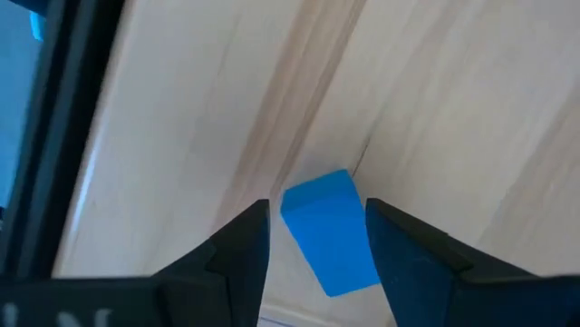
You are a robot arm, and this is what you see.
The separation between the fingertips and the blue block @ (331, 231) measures 10mm.
